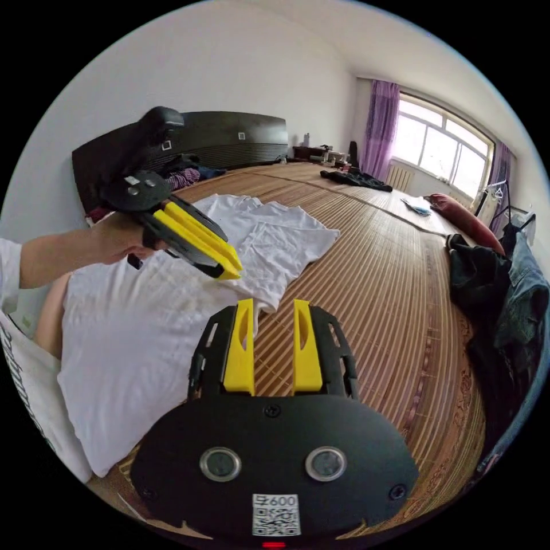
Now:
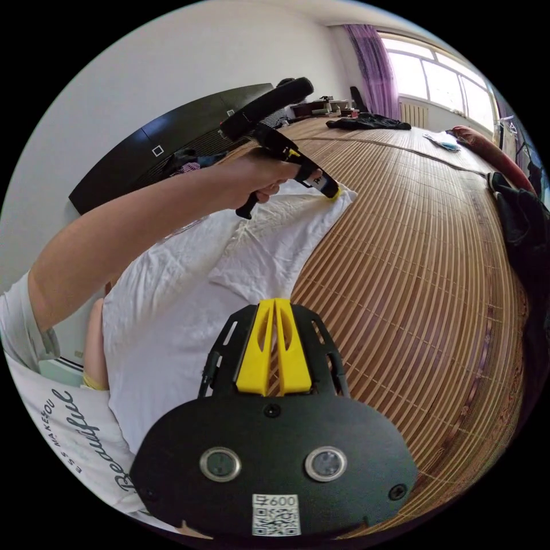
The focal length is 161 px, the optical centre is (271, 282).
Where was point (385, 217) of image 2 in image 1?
[353, 259]
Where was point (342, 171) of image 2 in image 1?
[326, 217]
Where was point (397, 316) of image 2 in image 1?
[355, 326]
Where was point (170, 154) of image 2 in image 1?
[177, 153]
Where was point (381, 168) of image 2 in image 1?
[357, 221]
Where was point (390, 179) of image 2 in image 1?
[362, 230]
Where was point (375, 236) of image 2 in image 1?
[343, 270]
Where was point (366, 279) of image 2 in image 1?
[333, 298]
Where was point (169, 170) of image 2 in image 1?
[171, 168]
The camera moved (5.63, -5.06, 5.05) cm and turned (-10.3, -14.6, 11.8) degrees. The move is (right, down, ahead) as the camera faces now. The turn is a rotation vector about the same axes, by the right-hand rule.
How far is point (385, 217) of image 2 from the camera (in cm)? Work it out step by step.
In image 1: (353, 259)
Lens distortion: too large to triangulate
Depth ≈ 26.1 cm
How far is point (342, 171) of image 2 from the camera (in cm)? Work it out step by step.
In image 1: (326, 217)
Lens distortion: too large to triangulate
Depth ≈ 39.1 cm
